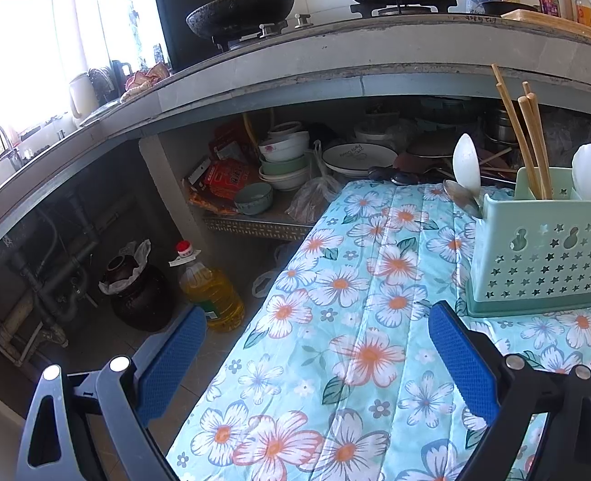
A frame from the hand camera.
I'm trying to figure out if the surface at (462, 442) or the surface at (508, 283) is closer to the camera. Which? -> surface at (462, 442)
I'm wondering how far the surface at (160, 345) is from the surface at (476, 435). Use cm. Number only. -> 23.1
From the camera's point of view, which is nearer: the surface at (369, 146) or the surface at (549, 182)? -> surface at (549, 182)
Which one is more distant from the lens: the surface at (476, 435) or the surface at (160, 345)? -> surface at (476, 435)
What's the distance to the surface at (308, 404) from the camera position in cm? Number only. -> 21.1
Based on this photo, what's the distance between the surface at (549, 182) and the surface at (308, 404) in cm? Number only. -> 26.4
